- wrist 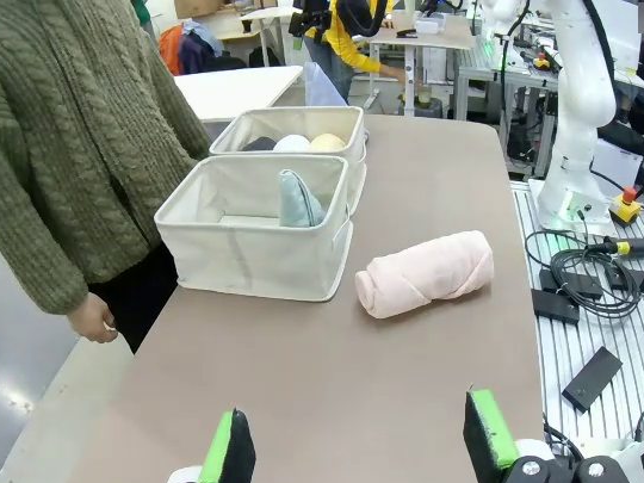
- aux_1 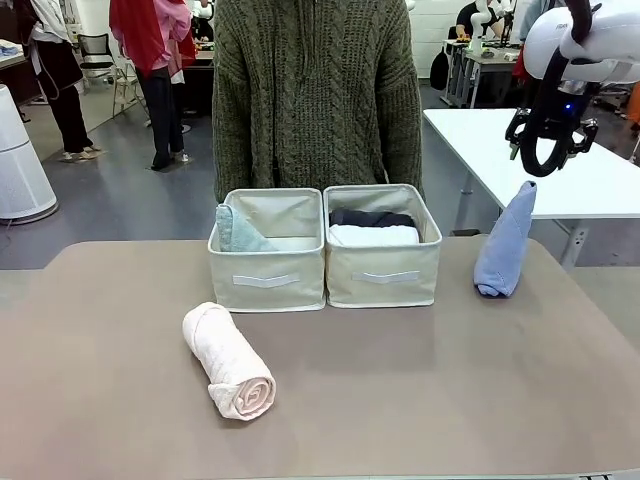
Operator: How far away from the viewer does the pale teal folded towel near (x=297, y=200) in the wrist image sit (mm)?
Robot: Around 585 mm
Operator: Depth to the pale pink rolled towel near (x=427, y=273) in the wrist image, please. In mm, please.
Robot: Around 603 mm
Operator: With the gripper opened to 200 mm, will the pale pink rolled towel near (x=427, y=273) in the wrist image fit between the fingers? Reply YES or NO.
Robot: YES
